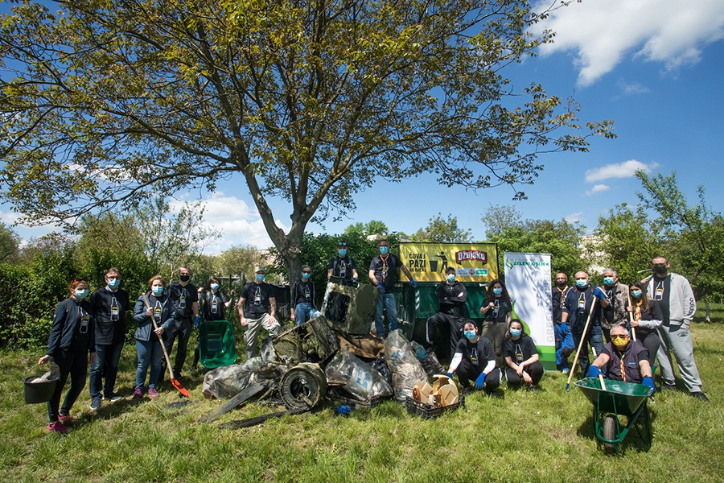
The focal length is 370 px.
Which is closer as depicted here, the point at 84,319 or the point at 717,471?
the point at 717,471

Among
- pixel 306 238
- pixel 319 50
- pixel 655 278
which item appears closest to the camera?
pixel 655 278

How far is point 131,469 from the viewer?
129 inches

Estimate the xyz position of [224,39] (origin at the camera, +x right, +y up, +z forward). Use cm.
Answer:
(-222, 327, 603)

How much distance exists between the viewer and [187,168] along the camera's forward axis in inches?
378

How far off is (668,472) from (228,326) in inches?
242

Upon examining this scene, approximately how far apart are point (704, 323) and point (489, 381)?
17.8 m

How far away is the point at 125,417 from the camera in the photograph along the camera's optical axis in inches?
179

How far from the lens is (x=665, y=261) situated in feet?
18.0

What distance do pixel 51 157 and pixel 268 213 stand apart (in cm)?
432

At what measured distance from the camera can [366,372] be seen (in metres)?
4.97

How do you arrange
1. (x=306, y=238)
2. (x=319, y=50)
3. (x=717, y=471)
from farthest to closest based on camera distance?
(x=306, y=238), (x=319, y=50), (x=717, y=471)

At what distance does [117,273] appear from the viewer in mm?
5039

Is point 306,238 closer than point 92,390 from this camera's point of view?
No

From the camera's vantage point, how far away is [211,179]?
10289 mm

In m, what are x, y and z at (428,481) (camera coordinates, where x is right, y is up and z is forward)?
(0.54, -1.97, 3.05)

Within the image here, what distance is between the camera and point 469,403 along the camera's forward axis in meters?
4.84

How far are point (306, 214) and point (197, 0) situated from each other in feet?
15.5

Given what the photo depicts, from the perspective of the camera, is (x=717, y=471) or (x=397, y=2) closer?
(x=717, y=471)

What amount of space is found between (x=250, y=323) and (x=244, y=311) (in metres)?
0.25

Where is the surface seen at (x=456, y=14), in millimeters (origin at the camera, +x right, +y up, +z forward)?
(2021, 4842, 7965)

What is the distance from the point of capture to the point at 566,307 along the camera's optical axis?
659 cm

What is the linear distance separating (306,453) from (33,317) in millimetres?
7654
